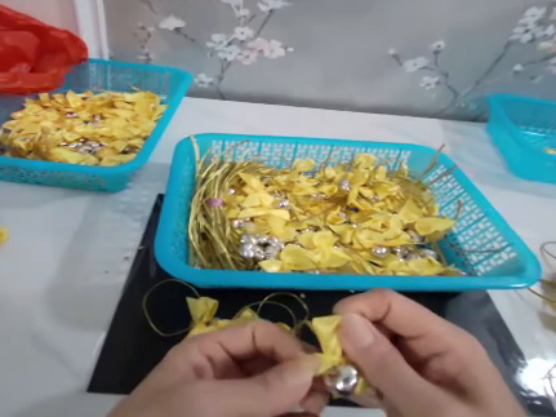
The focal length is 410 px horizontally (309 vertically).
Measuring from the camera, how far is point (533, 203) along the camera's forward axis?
489 mm

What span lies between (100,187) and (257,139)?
6.52 inches

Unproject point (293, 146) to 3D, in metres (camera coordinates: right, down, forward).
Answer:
(0.016, -0.085, 0.422)

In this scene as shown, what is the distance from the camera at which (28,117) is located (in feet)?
1.428

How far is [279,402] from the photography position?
0.679 ft

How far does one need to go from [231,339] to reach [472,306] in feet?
0.735

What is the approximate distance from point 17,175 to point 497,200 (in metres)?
0.498

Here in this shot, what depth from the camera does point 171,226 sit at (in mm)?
312

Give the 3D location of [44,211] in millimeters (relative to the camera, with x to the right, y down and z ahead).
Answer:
(-216, 5, 373)

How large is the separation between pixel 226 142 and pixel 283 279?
0.600ft

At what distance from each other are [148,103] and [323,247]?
31.6cm

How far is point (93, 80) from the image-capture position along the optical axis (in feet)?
1.710

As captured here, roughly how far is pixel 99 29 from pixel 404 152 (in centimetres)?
43.3

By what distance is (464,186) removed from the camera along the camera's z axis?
0.404 meters

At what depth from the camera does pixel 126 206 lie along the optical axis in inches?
15.55

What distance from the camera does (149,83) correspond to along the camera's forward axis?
1.713 ft

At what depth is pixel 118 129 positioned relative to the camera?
1.441 ft

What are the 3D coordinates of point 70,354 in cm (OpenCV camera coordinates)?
(-13.5, 12.1, 28.8)
